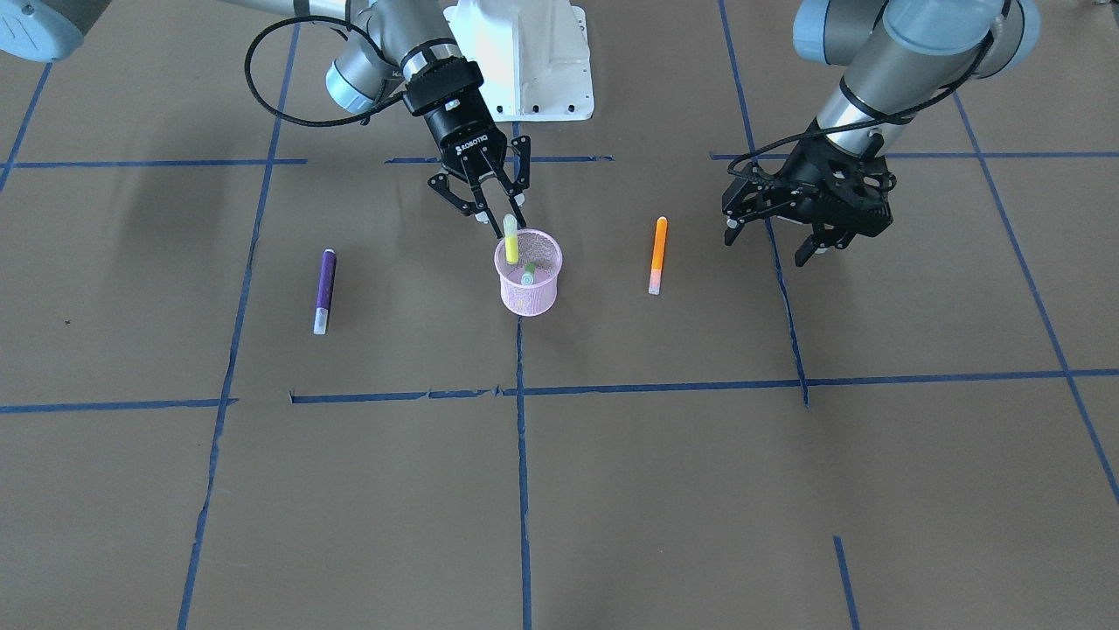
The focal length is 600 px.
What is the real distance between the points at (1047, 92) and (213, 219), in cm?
147.4
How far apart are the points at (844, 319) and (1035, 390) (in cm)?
28.2
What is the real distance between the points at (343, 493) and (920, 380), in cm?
81.5
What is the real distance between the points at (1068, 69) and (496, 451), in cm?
127.3
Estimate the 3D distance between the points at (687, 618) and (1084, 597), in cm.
50.1
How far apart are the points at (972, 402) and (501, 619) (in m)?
0.71
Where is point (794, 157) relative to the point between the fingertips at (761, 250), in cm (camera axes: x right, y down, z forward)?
-0.3, -8.3, -10.9
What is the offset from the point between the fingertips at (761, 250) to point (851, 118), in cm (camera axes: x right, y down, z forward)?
2.3, -10.0, -17.7
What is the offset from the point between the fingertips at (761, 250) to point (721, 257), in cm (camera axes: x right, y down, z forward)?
0.6, -1.3, 20.5
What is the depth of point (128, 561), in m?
0.73
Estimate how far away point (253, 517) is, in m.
0.75
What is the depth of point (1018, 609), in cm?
75.0
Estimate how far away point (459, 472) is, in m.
0.79
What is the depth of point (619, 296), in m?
0.90
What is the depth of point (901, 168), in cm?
102.2
